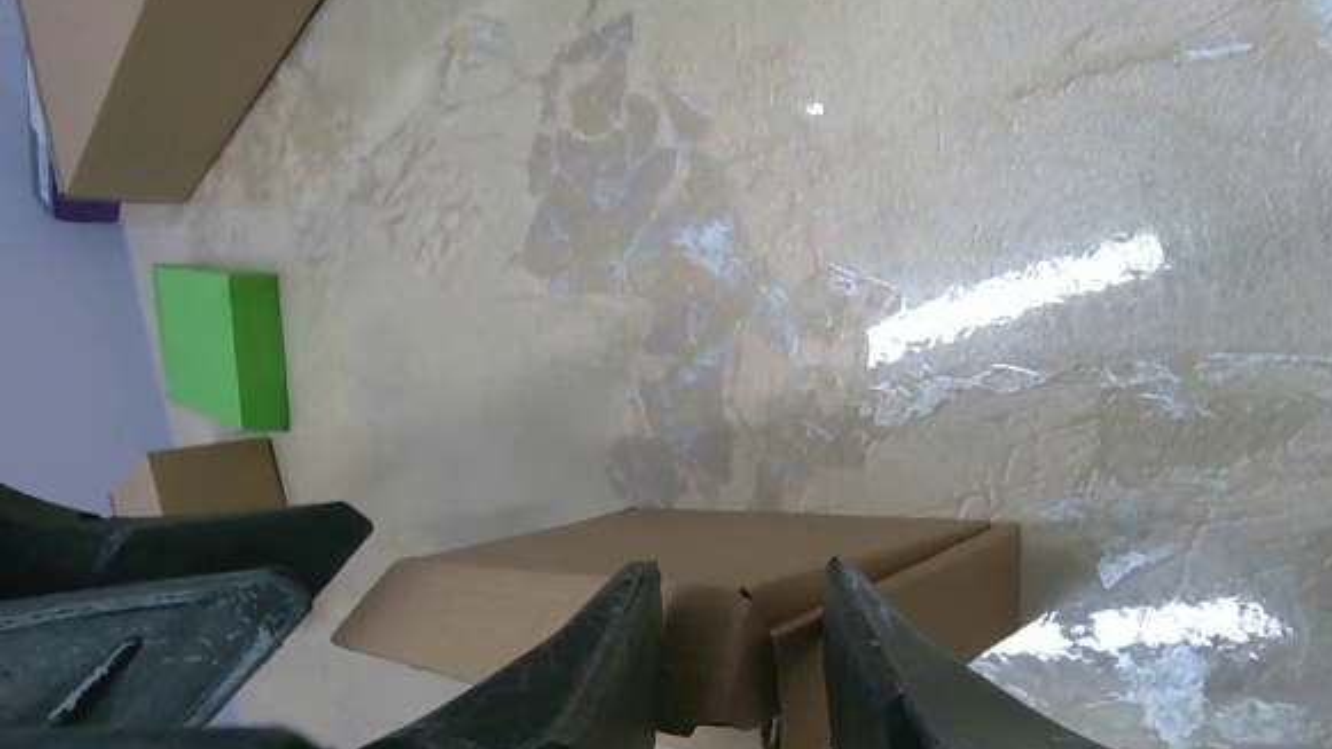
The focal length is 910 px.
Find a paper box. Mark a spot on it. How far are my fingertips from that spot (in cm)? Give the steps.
Where the fingertips would meet: pixel (743, 585), depth: about 14.9 cm
Paper box: pixel (232, 475), depth: about 48.8 cm
Forward = object depth - fingertip depth = 48.8 - 14.9 = 33.9 cm
Right of the fingertips: about -28.2 cm
Down from the fingertips: about -1.9 cm
Distance = sqrt(forward^2 + right^2 + down^2) = sqrt(33.9^2 + (-28.2)^2 + (-1.9)^2) = 44.1 cm
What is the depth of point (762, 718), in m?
0.14
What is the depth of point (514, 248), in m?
0.32
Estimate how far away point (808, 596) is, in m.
0.16
